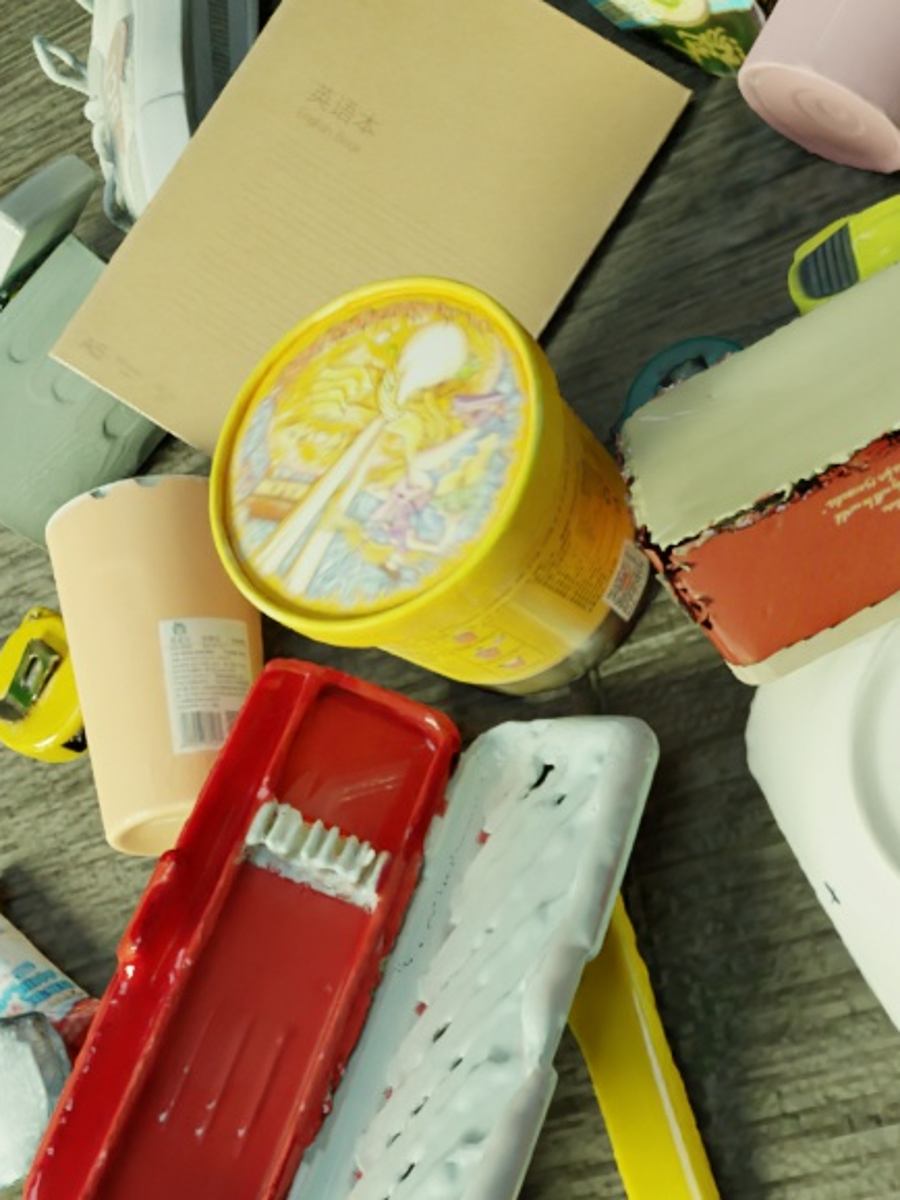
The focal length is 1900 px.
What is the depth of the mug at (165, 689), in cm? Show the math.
Endpoints: (100, 486), (172, 848)
Physical size ≈ 13.4 cm
Size in the image = √((172 - 100)² + (848 - 486)²) = 369 px
Distance from the camera = focal length · physical size / size in the image = 1900 · 13.4 / 369 = 69.0 cm
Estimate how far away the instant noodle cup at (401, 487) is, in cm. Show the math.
Endpoints: (208, 490), (627, 490)
Physical size ≈ 13.7 cm
Size in the image = 627 - 208 = 419 px
Distance from the camera = focal length · physical size / size in the image = 1900 · 13.7 / 419 = 62.1 cm
